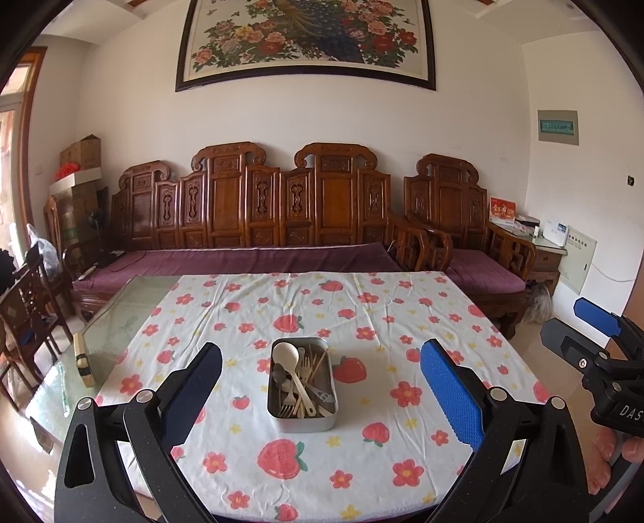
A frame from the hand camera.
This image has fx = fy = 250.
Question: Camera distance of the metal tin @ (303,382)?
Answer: About 455 millimeters.

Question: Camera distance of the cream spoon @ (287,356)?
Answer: About 493 millimeters.

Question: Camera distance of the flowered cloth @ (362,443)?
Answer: About 354 millimeters.

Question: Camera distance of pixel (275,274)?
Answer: About 926 millimeters.

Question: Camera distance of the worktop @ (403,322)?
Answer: About 672 millimeters.

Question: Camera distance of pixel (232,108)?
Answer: About 1272 millimeters.

